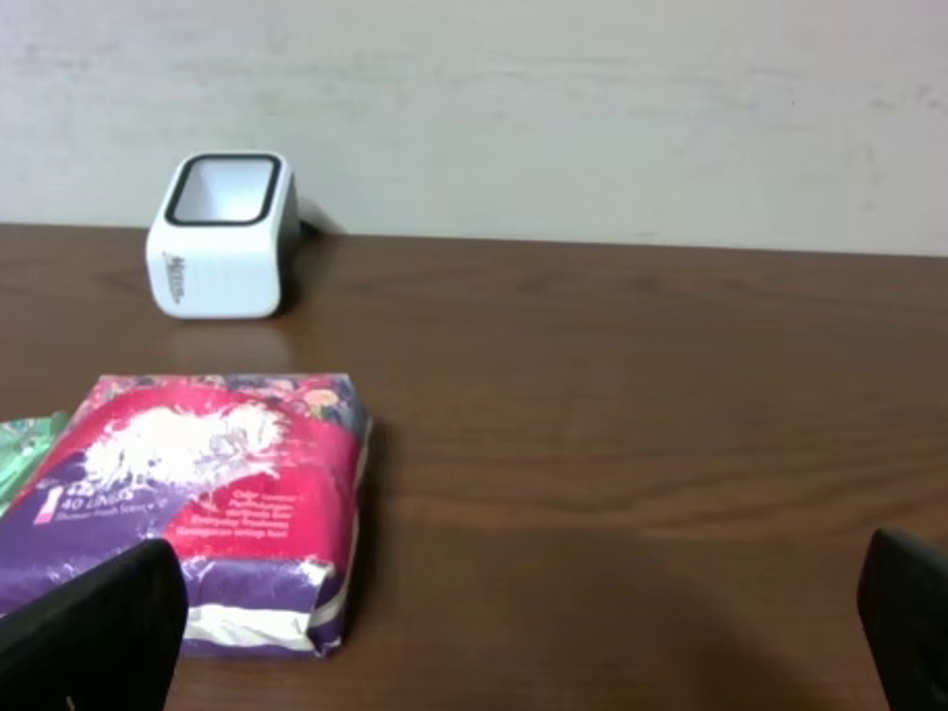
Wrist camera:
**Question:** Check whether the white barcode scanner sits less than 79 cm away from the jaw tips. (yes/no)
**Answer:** Yes.

